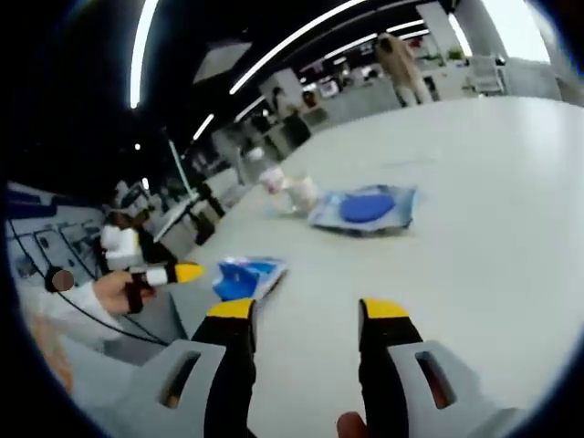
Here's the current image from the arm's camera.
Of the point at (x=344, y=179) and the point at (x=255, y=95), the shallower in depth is the point at (x=344, y=179).
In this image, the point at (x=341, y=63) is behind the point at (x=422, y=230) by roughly 8 ft.
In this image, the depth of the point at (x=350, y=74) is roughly 9 ft.
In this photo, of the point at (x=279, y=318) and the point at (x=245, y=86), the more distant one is the point at (x=245, y=86).
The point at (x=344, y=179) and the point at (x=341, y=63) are 11 ft apart.
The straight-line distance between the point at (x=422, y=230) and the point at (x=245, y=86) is 17 ft.
